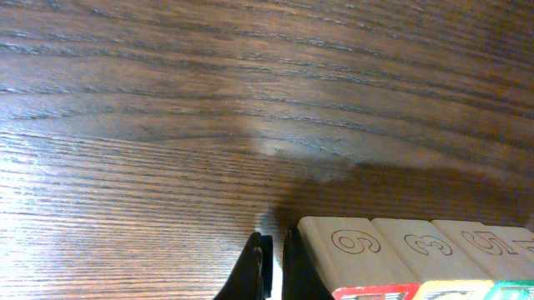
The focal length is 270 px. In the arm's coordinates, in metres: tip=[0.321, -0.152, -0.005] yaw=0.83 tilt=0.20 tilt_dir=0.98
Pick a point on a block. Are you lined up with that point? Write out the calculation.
Block: pixel (362, 270)
Where the gripper would land: (262, 236)
Gap right in the image ~ 0.027 m
Gap up in the image ~ 0.003 m
Image right, in the arm's axes = (cos(yaw), sin(yaw)) = (cos(0.83), sin(0.83)) = (0.675, 0.738)
Image up, in the arm's axes = (-sin(yaw), cos(yaw)) = (-0.738, 0.675)
Move = gap right * image right + gap up * image up = 0.027 * (0.675, 0.738) + 0.003 * (-0.738, 0.675) = (0.016, 0.022) m
Goal = tip + move = (0.321, -0.152) + (0.016, 0.022) = (0.337, -0.130) m
Distance to move = sqrt(0.016**2 + 0.022**2) = 0.027 m
Lined up (within 0.02 m)? 0.027 >= 0.02, so no
